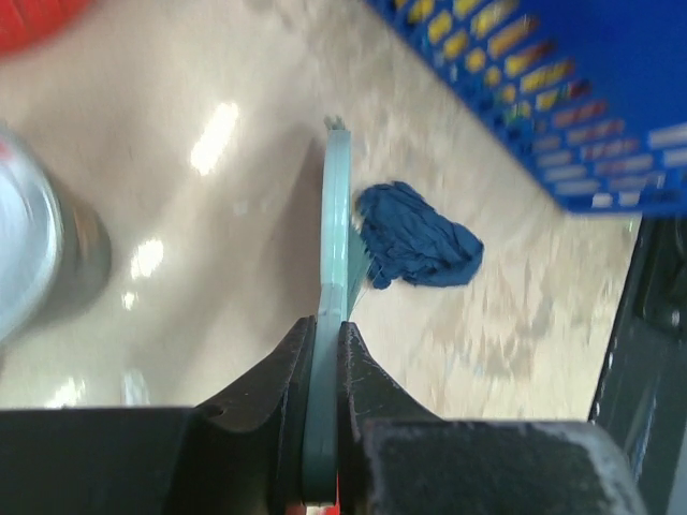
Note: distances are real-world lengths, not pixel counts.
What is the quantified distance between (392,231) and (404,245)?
0.012m

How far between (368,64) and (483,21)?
3.08 inches

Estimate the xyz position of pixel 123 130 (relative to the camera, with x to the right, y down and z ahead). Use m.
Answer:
(-0.121, -0.070, 0.221)

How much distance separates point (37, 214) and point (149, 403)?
0.138m

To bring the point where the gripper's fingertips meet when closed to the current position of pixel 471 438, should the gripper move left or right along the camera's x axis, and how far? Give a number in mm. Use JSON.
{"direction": "right", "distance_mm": 18}

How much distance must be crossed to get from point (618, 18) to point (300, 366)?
8.37 inches

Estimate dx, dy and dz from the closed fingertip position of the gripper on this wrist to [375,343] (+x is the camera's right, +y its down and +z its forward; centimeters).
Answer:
(2.4, 3.0, 12.5)

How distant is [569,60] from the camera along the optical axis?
22.5 cm

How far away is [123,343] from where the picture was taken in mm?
216

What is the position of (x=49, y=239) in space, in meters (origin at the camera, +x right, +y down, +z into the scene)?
(-0.085, -0.006, 0.117)

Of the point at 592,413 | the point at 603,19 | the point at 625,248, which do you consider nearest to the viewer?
the point at 603,19

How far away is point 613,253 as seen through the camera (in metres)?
0.369

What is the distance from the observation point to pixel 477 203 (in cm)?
31.2

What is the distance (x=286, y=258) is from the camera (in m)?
0.253

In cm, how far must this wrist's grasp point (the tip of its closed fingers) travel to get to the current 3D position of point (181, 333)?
11.7

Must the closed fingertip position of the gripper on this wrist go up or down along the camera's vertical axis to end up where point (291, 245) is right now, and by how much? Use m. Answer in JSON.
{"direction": "up", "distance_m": 0.034}

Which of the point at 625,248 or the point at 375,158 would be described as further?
the point at 625,248

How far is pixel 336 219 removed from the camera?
160mm

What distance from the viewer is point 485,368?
30.7 cm

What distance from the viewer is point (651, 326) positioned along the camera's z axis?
0.375m

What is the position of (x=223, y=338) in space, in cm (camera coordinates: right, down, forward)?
(-7.2, 4.4, 23.6)

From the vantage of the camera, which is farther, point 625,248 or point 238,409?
point 625,248

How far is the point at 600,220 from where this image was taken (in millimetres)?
365

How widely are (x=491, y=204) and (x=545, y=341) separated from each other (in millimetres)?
119

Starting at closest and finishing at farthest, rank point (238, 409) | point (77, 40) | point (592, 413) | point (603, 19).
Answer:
point (238, 409)
point (603, 19)
point (77, 40)
point (592, 413)

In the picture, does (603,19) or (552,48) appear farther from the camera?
(552,48)

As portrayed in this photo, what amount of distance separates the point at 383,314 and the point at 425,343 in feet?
0.126
